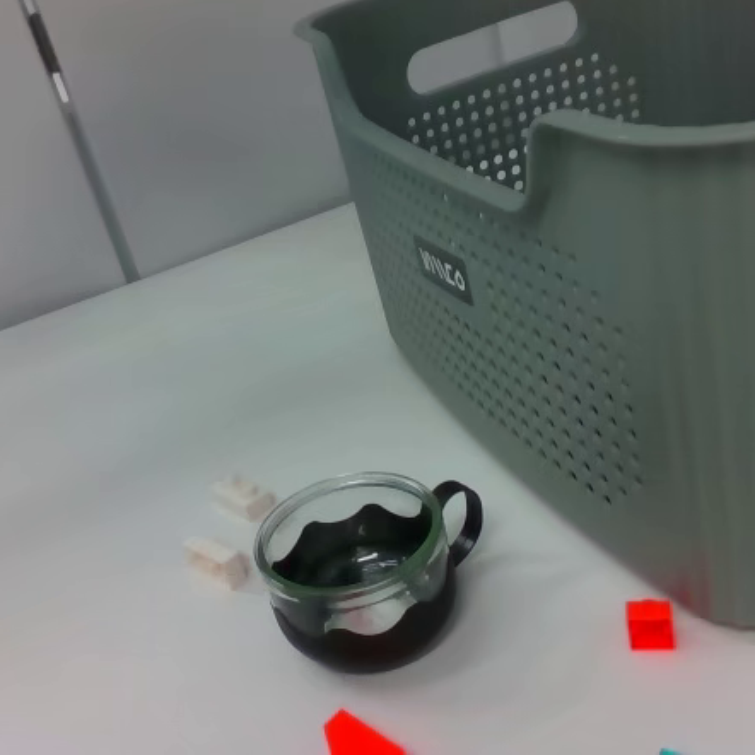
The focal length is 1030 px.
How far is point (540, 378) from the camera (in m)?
0.418
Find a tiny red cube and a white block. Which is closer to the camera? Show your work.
Tiny red cube: pixel (649, 619), depth: about 38.0 cm
White block: pixel (221, 562), depth: about 48.8 cm
Depths: 38.0 < 48.8
Closer: tiny red cube
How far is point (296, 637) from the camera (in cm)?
41.4
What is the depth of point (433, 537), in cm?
39.9
